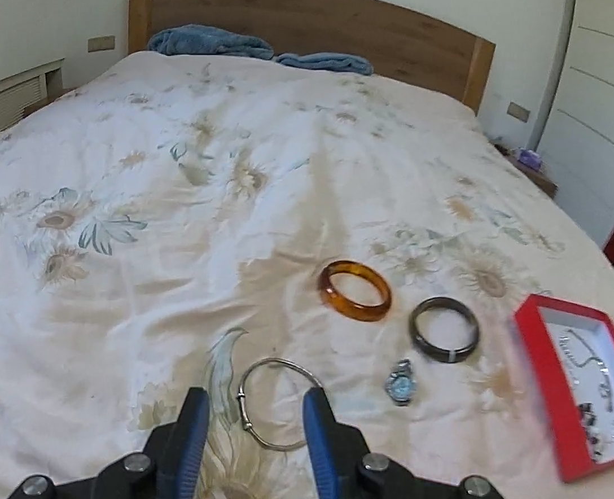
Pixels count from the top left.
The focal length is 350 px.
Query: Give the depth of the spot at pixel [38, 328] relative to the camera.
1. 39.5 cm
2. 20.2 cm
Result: 2.
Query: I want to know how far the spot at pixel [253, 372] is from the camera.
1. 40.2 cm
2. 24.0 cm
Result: 2.
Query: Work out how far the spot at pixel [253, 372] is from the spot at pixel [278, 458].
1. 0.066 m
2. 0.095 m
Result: 1.
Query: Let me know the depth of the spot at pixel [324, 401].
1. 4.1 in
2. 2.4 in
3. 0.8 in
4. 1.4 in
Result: 1.
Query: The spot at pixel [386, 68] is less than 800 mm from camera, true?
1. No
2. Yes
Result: 1.
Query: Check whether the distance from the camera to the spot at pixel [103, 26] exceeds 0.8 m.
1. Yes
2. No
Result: 1.
